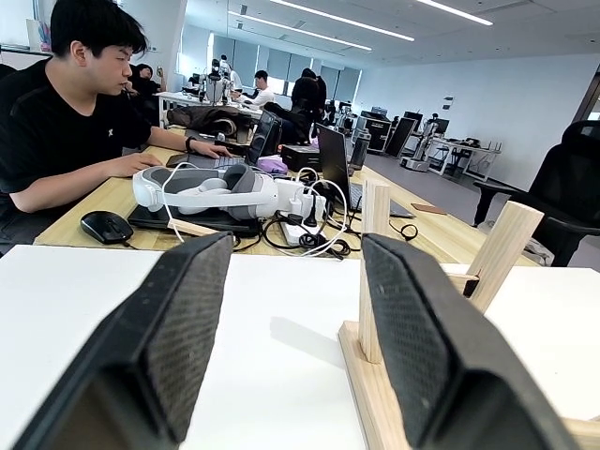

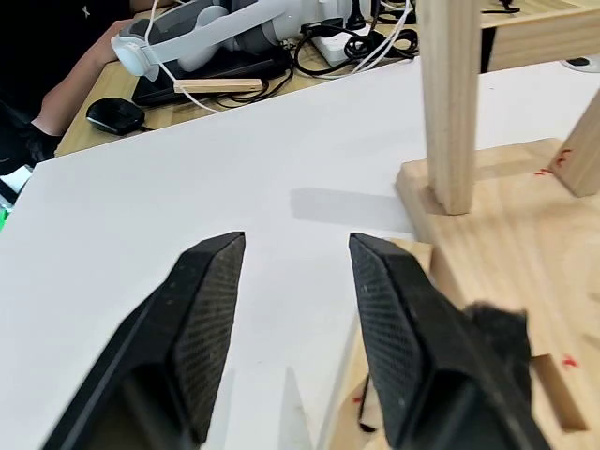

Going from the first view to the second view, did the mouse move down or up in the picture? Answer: Up.
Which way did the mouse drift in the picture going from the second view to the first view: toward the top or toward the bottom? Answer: Toward the bottom.
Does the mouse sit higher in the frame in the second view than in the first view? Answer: Yes.
